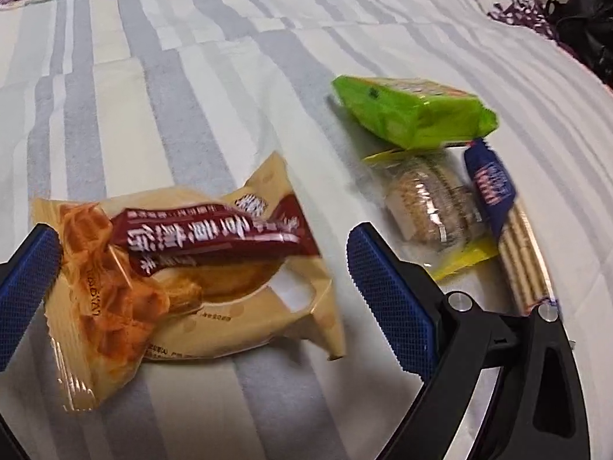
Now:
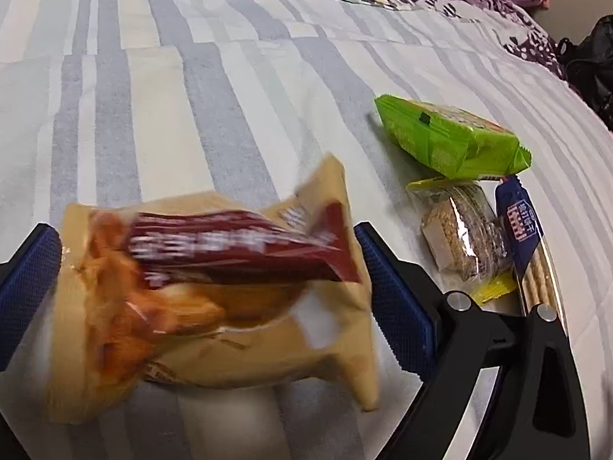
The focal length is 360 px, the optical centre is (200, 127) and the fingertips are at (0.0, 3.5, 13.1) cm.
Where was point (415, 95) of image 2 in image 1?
[380, 72]
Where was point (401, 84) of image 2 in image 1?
[365, 63]
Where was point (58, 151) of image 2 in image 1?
[33, 164]
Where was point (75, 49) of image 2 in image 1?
[51, 71]
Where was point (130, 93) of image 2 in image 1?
[95, 105]
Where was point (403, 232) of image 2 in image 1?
[366, 207]
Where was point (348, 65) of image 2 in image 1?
[309, 53]
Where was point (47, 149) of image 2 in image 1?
[23, 163]
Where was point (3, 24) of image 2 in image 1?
out of view
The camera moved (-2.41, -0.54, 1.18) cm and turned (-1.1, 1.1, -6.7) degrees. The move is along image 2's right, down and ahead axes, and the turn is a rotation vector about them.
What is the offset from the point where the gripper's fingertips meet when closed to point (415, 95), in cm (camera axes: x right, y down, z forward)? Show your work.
Same point in image 1: (380, 72)
Lens distortion: too large to triangulate
Depth ≈ 22.0 cm
Right of the camera ≈ 15.2 cm
Down from the camera ≈ -2.2 cm
Offset = (right, down, depth) - fingertips = (15.2, -2.2, 22.0) - (0.0, 3.5, 13.1) = (15.2, -5.7, 8.9) cm
Is that point where the fingertips would close? no
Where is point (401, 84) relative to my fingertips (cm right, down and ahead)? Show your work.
Same point in image 1: (365, 63)
Lens distortion: too large to triangulate
Depth ≈ 22.8 cm
Right of the camera ≈ 14.4 cm
Down from the camera ≈ -3.1 cm
Offset = (right, down, depth) - fingertips = (14.4, -3.1, 22.8) - (0.0, 3.5, 13.1) = (14.4, -6.6, 9.7) cm
Is that point where the fingertips would close? no
